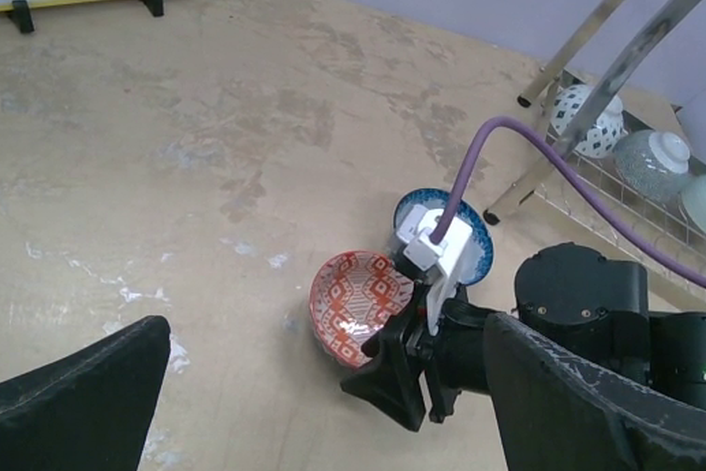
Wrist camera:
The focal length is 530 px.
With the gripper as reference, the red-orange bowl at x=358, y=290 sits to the right.
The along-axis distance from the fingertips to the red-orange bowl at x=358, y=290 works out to 0.24m.
